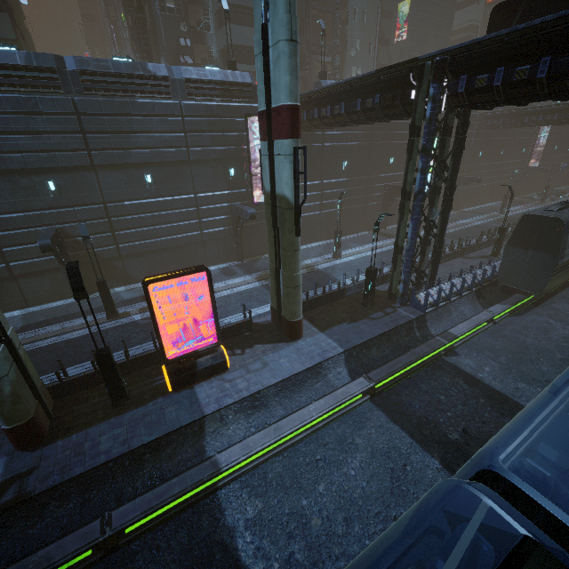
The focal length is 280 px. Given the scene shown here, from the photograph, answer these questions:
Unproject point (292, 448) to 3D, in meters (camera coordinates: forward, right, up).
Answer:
(10.41, 0.31, -6.00)

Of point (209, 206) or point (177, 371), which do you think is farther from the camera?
point (209, 206)

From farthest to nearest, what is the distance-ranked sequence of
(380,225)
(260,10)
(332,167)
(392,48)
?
(392,48)
(380,225)
(332,167)
(260,10)

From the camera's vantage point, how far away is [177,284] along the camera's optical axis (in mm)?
21250

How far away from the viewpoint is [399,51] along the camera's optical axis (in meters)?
40.7

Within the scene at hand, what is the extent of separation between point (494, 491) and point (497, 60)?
13.6 meters

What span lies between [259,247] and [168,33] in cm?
2119

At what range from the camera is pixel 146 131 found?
60.9 feet

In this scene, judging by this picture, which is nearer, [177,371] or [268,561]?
[268,561]

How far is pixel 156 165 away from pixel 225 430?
17699 mm

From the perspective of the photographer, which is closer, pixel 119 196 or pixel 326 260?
pixel 119 196

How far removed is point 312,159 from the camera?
84.6 ft

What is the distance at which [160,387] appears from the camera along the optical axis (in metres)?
11.9

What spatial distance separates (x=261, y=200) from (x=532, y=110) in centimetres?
3309

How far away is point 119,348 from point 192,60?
2780 cm

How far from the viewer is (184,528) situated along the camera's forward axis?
8.30 meters

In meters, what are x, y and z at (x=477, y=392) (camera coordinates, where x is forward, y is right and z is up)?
(12.41, 8.44, -4.71)

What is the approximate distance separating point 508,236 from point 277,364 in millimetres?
27687

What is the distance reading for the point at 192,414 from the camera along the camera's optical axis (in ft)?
34.8

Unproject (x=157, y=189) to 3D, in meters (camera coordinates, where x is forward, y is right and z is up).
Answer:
(20.25, -9.02, 6.74)

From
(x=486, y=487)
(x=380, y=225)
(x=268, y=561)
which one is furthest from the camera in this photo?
(x=380, y=225)

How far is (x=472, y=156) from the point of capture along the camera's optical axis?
38000mm

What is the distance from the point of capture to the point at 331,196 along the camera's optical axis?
28.0 metres
